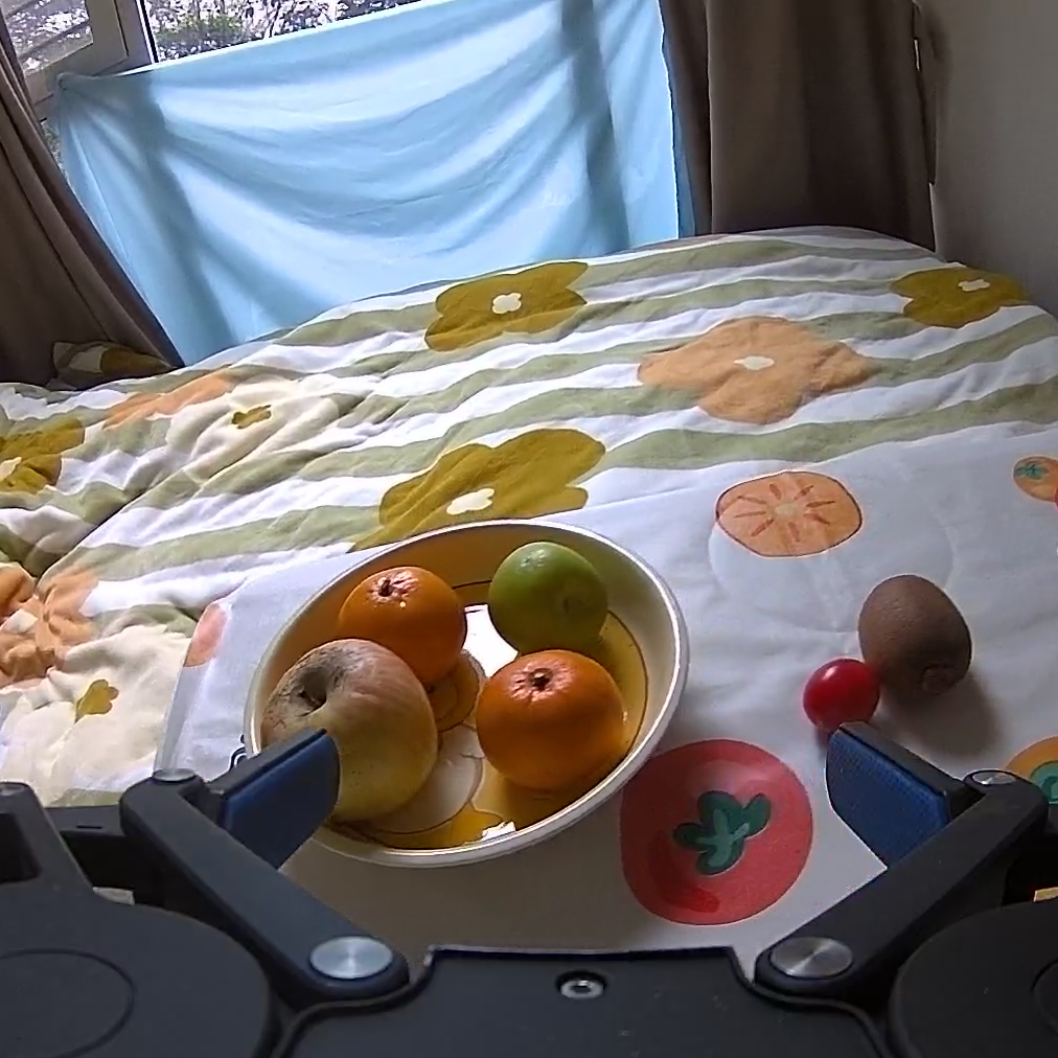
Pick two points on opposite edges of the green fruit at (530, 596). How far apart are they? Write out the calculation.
Real size ≈ 5.3 cm
Endpoints: (487, 595), (607, 599)
Size in pixels = √((607 - 487)² + (599 - 595)²) = 120 px
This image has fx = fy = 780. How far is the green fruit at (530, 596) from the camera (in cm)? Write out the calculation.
Distance from the camera = focal length × real size / size in pixels = 780 × 5.3 / 120 = 34.5 cm
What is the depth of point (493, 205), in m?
1.53
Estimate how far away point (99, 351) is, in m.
1.43
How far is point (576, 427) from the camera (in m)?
0.89
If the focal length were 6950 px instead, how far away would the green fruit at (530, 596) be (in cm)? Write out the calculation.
Distance from the camera = focal length × real size / size in pixels = 6950 × 5.3 / 120 = 307.0 cm
